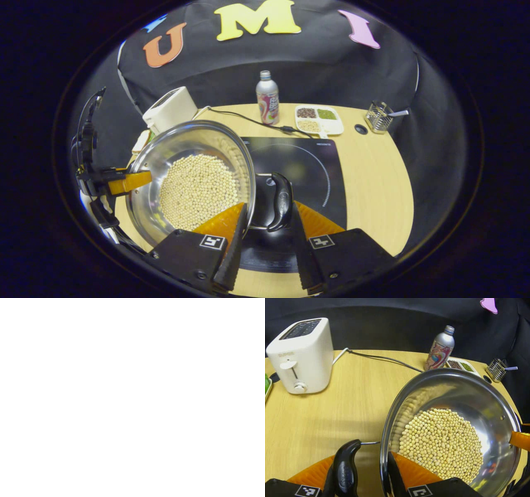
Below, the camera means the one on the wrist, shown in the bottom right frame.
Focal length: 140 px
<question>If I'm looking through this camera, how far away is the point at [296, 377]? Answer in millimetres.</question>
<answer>220 millimetres</answer>
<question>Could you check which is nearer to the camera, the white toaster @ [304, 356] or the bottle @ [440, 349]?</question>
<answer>The white toaster</answer>
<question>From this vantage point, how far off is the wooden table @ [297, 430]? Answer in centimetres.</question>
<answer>21.5 centimetres</answer>
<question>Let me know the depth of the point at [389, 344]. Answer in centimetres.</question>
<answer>53.7 centimetres</answer>
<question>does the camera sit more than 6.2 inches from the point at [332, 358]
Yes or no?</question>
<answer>Yes</answer>
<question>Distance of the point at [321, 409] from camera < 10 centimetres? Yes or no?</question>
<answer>No</answer>
